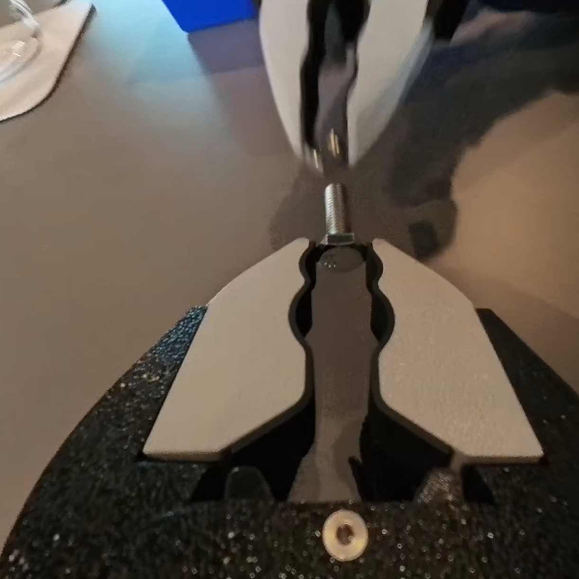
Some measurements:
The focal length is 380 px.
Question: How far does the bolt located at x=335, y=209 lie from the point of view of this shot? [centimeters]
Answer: 14.1

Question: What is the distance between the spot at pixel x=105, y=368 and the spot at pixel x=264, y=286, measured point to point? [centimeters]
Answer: 14.1

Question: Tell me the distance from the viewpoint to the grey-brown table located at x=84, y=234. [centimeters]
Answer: 27.1

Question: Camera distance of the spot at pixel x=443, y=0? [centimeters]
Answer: 12.3

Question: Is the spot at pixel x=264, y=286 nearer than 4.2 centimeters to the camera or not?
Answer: nope

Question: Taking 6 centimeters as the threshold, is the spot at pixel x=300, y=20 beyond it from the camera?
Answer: yep

